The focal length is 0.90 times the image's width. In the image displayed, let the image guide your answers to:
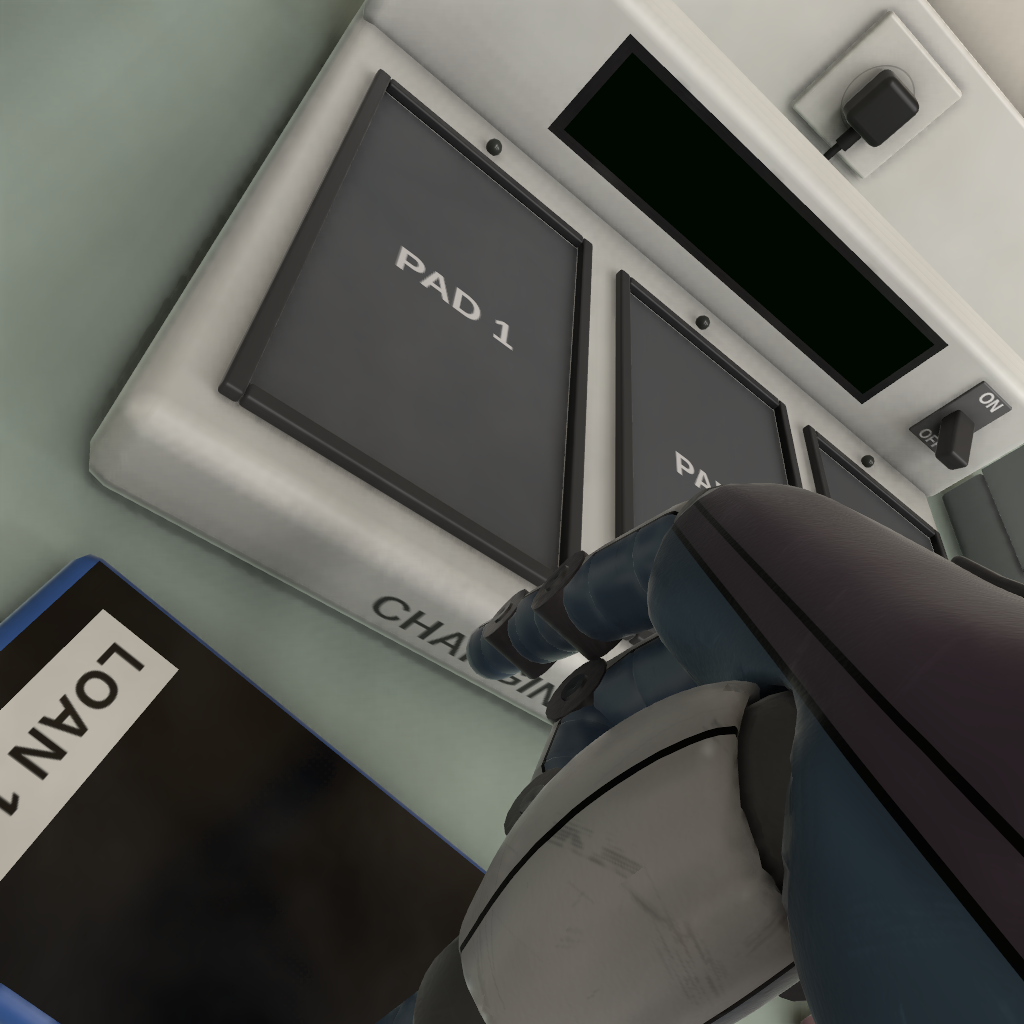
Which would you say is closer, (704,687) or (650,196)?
(704,687)

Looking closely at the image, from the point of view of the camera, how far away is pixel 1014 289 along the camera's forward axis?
766mm

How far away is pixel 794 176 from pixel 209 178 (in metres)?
0.226

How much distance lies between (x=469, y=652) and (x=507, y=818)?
1.98 inches

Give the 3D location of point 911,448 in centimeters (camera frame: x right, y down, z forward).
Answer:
(19.9, -3.2, 46.2)

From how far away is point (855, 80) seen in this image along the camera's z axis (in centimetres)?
65.4

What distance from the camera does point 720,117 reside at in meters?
0.356

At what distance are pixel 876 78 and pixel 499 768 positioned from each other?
0.606 meters

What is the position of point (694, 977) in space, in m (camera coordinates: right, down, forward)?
(0.014, 0.037, 0.073)

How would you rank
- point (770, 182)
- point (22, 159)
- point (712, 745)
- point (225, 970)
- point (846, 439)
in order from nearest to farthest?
point (712, 745)
point (225, 970)
point (22, 159)
point (770, 182)
point (846, 439)

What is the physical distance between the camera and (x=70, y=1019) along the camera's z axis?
137 mm

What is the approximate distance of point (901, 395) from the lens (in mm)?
440

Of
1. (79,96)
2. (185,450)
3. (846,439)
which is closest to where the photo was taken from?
(185,450)

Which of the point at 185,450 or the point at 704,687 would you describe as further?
the point at 185,450

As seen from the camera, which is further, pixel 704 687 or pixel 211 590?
pixel 211 590

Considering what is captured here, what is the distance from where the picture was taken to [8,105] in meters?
0.242

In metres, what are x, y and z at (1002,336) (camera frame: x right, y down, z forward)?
(0.422, -0.151, 0.798)

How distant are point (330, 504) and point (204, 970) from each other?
91 mm

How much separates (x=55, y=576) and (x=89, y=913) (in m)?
0.062

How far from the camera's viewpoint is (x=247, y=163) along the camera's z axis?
298mm

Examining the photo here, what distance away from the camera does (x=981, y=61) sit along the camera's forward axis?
2.244ft

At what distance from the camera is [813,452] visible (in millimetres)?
399

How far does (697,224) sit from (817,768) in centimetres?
35.3
